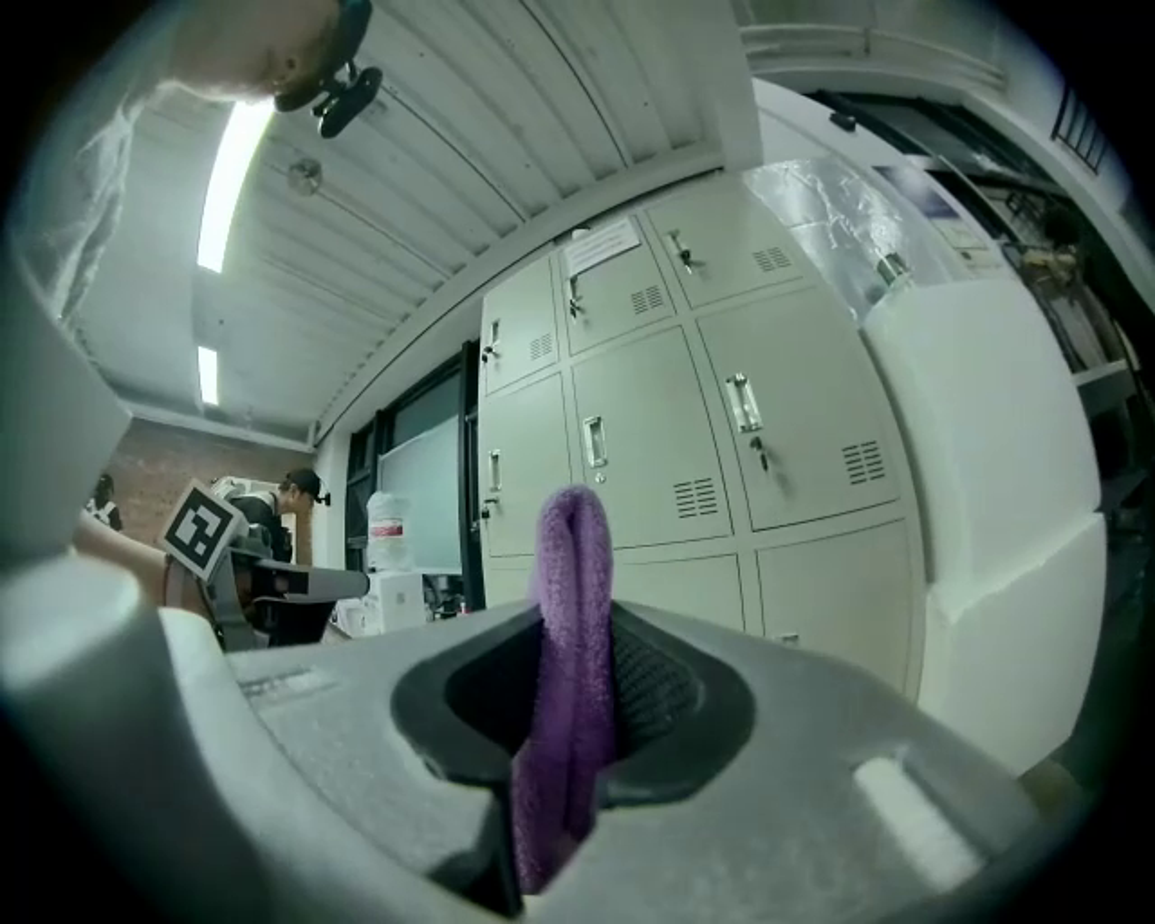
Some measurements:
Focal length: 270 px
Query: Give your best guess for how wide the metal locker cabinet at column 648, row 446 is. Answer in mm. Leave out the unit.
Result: 252
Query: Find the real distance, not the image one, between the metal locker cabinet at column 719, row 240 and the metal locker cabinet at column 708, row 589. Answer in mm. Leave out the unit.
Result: 748
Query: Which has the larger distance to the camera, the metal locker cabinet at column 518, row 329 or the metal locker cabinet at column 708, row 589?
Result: metal locker cabinet at column 518, row 329
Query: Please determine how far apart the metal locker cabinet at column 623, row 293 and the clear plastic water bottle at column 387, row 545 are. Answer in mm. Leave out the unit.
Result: 1733
